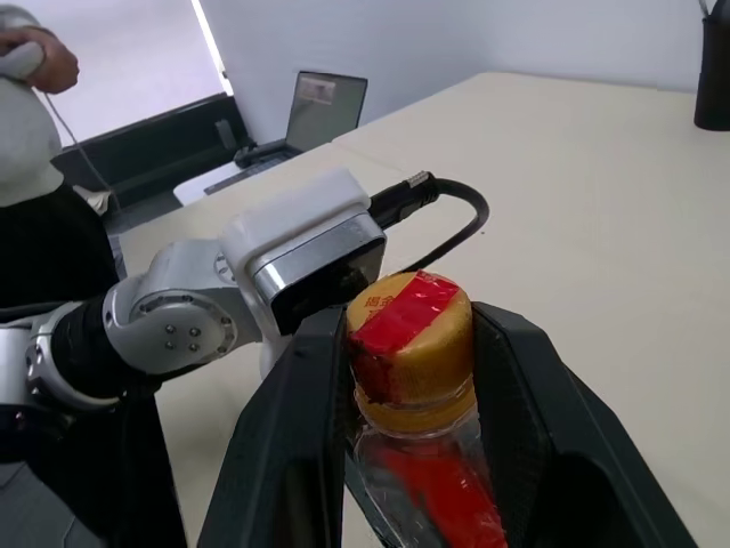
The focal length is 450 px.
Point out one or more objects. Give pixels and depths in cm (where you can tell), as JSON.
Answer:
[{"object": "red-and-yellow cap", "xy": [408, 332], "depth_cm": 8.7}, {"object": "person", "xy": [29, 136]}]

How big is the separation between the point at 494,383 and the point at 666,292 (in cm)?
32.0

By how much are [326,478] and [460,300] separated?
0.046 m

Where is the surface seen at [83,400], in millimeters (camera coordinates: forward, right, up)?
(251, -156, -71)

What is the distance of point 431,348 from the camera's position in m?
0.086

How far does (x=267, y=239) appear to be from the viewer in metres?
0.130

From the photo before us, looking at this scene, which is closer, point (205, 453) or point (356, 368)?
point (356, 368)

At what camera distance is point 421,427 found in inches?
4.01

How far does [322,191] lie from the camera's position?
0.442 feet

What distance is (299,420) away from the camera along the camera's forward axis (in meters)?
0.063

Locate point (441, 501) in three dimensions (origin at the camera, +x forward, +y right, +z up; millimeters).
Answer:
(108, 20, -55)

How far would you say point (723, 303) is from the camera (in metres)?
0.307

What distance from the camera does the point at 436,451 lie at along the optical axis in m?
0.105

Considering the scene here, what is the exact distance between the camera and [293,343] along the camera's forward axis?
7.7 centimetres

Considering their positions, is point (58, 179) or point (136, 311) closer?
point (136, 311)

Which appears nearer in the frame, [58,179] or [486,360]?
[486,360]

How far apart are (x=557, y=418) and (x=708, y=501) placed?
0.756 ft
